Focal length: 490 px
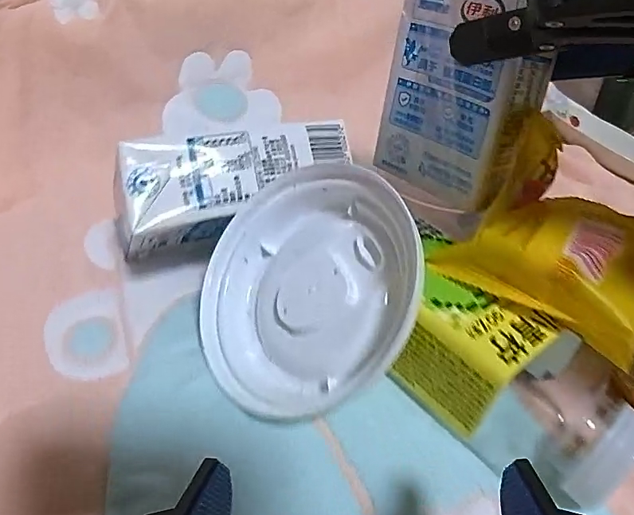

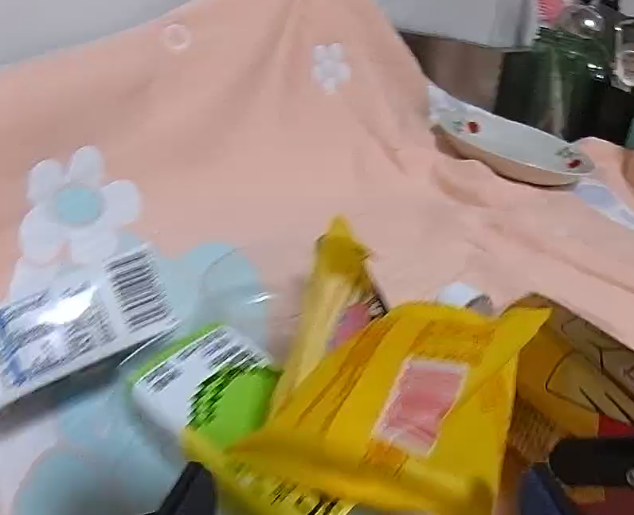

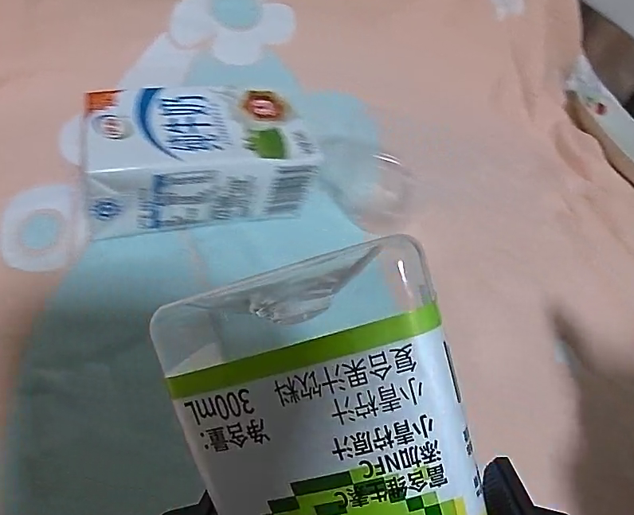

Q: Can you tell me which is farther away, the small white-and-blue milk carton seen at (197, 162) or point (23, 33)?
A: point (23, 33)
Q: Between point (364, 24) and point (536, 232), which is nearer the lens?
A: point (536, 232)
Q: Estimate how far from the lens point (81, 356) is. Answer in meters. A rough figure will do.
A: 0.17
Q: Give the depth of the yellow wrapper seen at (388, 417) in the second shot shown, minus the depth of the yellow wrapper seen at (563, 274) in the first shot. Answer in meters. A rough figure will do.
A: -0.02
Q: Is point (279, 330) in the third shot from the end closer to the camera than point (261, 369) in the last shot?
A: no
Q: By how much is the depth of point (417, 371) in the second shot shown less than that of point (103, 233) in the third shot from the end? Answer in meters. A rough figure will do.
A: 0.11
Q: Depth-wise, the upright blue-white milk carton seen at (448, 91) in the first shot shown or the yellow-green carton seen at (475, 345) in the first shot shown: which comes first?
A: yellow-green carton
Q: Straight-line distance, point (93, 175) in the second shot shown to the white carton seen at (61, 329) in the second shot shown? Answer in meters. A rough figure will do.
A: 0.20
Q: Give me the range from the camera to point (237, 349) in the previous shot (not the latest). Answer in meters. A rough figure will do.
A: 0.19
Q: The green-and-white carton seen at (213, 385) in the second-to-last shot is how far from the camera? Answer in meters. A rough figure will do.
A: 0.18
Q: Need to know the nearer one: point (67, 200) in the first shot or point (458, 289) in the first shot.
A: point (458, 289) in the first shot
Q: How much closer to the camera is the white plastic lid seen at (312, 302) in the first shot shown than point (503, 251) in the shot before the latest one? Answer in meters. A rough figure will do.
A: 0.16
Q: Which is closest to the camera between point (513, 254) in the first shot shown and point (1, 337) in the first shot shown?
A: point (513, 254) in the first shot shown
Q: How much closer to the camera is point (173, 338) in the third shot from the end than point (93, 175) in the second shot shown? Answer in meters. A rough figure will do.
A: 0.15
